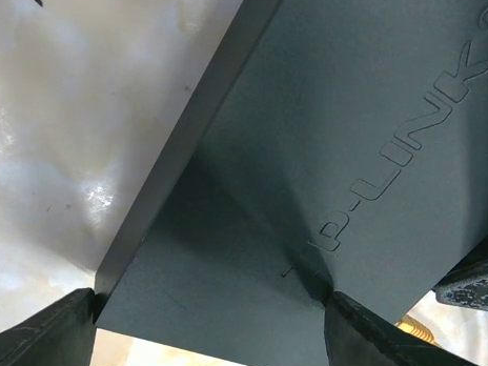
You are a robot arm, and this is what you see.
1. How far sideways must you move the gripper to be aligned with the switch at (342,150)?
right: 35 millimetres
